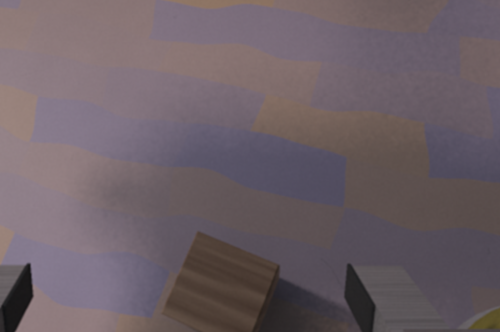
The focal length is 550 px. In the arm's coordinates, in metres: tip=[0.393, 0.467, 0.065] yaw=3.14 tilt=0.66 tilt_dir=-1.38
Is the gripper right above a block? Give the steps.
Block: at (222, 291)
Where the gripper would land if it went straight down: (205, 294)
Offset right in the image ≈ 0.006 m
Offset up in the image ≈ 0.001 m
Image right, in the arm's axes = (cos(yaw), sin(yaw)) = (cos(3.14), sin(3.14)) = (-1.000, 0.002)
Image up, in the arm's axes = (-sin(yaw), cos(yaw)) = (-0.002, -1.000)
Move = offset right × image right + offset up × image up = 0.006 × (-1.000, 0.002) + 0.001 × (-0.002, -1.000) = (-0.006, -0.001) m
New position = tip + move = (0.393, 0.467) + (-0.006, -0.001) = (0.387, 0.466) m
Distance to move = √((-0.006)² + (-0.001)²) = 0.006 m
Lined up (within 0.02 m)? 0.006 < 0.02, so yes
